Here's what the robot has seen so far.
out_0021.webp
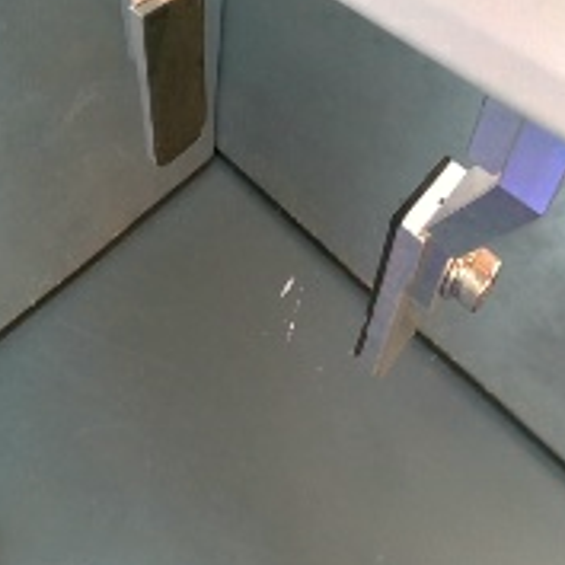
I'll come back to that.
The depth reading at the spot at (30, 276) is 34 centimeters.
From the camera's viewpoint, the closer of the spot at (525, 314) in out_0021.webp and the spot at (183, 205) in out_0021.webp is the spot at (525, 314) in out_0021.webp.
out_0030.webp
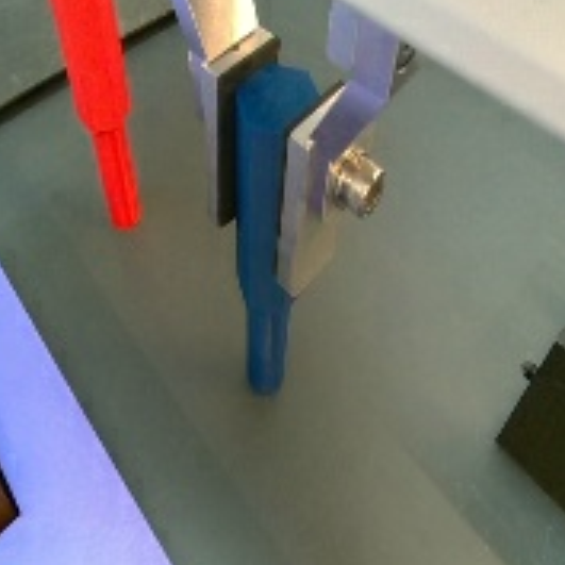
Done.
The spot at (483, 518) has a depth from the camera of 18 centimeters.
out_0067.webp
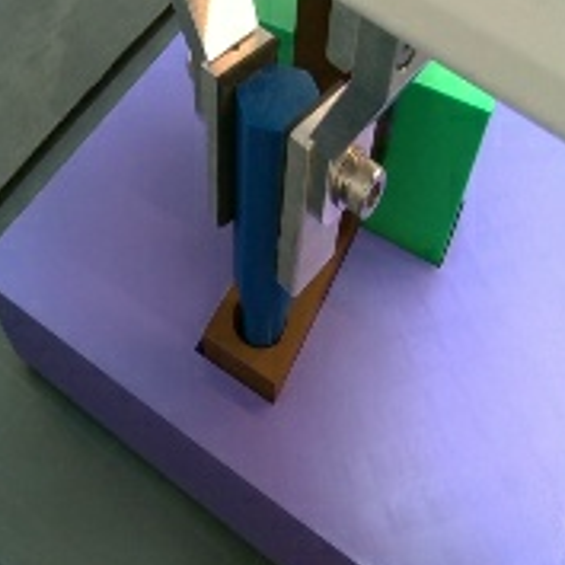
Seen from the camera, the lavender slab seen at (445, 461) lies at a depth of 17 centimeters.
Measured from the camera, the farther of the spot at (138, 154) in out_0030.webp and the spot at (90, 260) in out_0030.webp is the spot at (138, 154) in out_0030.webp.
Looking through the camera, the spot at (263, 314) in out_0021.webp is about 36 centimeters away.
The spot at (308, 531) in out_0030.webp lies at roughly 17 centimeters from the camera.
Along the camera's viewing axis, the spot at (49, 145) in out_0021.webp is 35 centimeters out.
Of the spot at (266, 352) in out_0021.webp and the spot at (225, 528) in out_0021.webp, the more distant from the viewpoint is the spot at (266, 352) in out_0021.webp.
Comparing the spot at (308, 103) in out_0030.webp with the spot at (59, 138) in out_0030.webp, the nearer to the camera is the spot at (308, 103) in out_0030.webp.
